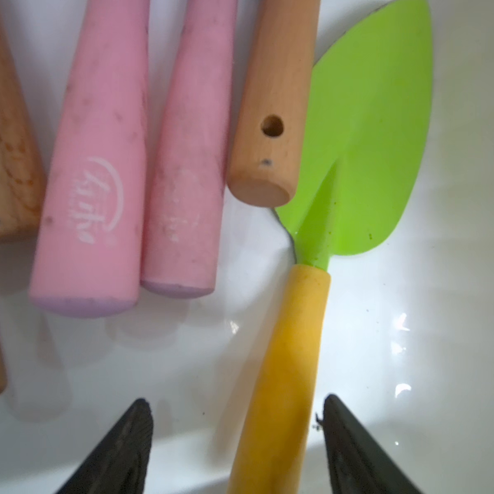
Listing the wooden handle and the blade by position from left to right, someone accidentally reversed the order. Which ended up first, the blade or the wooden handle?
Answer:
the blade
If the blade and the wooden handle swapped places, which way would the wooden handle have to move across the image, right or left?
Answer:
right
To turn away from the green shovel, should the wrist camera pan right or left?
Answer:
left
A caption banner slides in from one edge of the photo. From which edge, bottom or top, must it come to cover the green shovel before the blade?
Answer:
bottom
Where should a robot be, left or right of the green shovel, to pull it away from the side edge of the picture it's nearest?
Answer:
left
